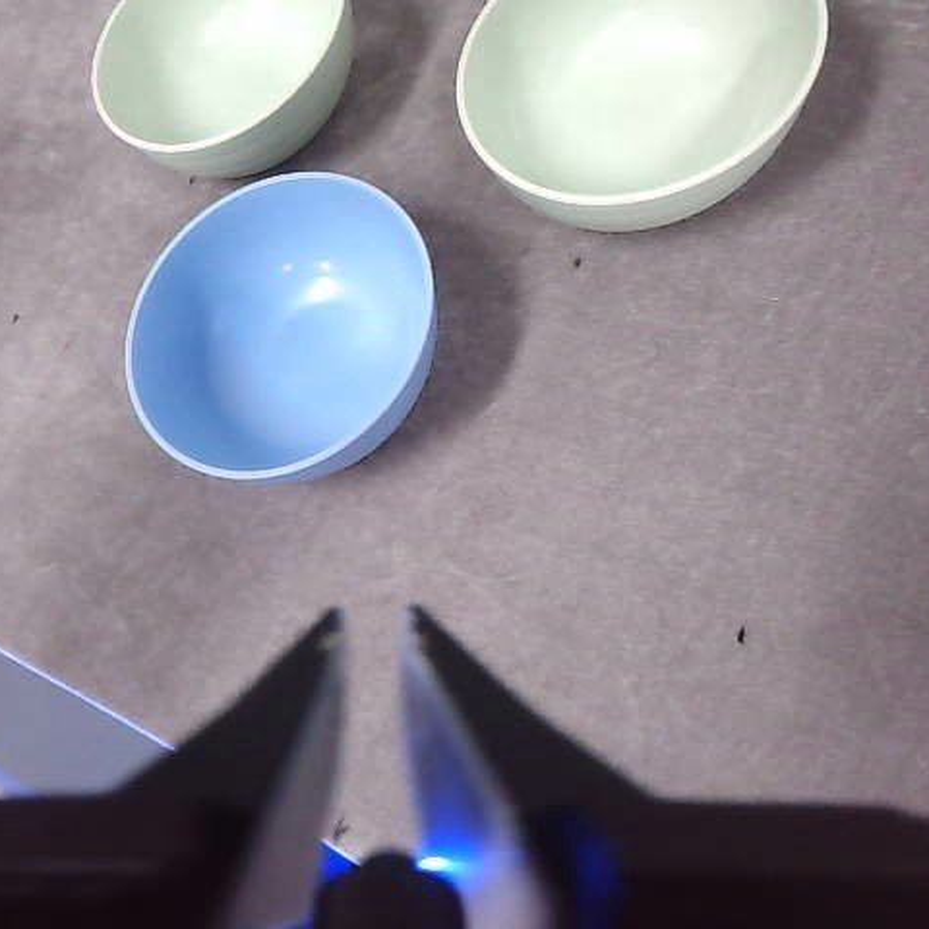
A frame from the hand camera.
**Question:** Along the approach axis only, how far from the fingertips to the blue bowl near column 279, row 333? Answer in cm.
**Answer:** 28.8 centimetres

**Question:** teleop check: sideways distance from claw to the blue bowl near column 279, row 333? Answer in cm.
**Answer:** 4.4 centimetres to the left

